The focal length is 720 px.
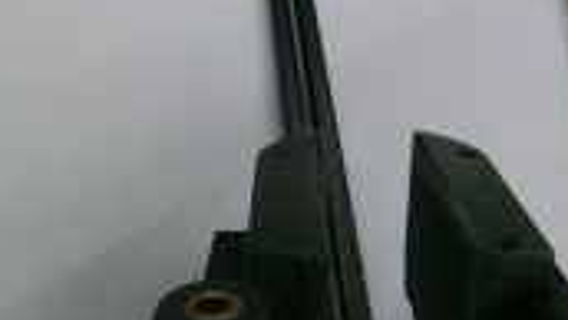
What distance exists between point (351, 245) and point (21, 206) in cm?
6.6

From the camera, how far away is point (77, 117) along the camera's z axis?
0.510 ft

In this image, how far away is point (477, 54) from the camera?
0.174 meters

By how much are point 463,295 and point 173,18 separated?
0.377ft

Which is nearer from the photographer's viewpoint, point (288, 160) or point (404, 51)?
point (288, 160)

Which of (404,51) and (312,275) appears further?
(404,51)

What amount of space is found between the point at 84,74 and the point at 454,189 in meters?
0.102

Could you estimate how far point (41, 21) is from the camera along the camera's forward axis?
0.167 metres

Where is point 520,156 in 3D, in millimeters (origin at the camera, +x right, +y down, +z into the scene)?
(53, -1, 160)

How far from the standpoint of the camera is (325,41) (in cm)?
17.1

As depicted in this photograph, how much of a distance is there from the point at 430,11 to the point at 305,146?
9.7 cm

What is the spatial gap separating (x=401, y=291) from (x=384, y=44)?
65mm

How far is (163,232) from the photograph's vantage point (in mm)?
144

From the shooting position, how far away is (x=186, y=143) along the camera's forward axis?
0.507ft

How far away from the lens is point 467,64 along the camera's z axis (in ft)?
0.564

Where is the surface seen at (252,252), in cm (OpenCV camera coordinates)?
(-0.3, 1.0, 7.5)

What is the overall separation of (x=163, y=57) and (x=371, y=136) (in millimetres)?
51

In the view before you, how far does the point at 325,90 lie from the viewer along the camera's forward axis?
163mm

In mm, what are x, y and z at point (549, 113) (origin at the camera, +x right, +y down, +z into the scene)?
(63, -11, 167)

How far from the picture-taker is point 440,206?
0.279 ft
